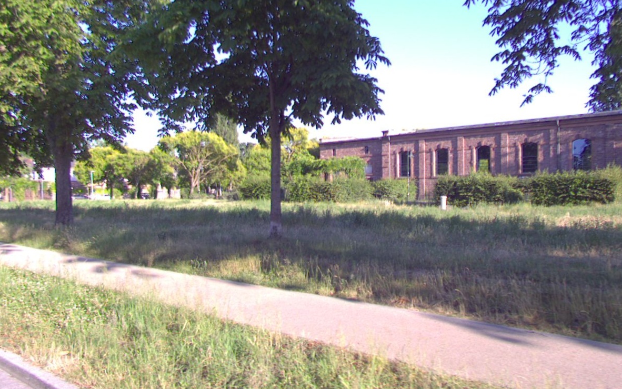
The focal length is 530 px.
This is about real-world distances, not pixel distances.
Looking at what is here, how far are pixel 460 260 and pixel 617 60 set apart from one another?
188 inches

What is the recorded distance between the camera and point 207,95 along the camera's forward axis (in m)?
12.4

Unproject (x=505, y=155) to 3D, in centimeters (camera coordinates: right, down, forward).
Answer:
(1725, -336, 4589)

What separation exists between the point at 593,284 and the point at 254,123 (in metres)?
8.43

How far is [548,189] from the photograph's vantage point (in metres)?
29.7

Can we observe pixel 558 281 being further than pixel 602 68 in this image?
No

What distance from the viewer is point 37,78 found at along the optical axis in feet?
50.4

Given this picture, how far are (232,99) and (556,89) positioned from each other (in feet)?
24.8

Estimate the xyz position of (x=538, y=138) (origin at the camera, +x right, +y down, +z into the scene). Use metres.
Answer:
(19.32, -4.63, 44.02)

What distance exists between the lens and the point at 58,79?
1450 cm

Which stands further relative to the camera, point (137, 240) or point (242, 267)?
point (137, 240)

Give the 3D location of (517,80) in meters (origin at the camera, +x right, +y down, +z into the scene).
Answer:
(3.33, -1.79, 8.37)

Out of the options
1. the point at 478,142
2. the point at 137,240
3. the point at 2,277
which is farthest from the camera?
the point at 478,142

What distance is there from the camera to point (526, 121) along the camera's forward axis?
147 ft

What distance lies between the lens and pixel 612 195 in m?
27.5

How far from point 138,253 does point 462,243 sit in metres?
7.03

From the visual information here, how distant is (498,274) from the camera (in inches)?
275

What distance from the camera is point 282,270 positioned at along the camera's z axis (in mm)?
8625

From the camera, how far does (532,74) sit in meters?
9.47

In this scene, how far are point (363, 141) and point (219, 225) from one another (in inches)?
1646

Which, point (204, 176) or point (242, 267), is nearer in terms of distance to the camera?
point (242, 267)

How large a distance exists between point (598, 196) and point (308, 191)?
21.4m

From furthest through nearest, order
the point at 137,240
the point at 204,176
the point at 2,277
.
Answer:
the point at 204,176
the point at 137,240
the point at 2,277
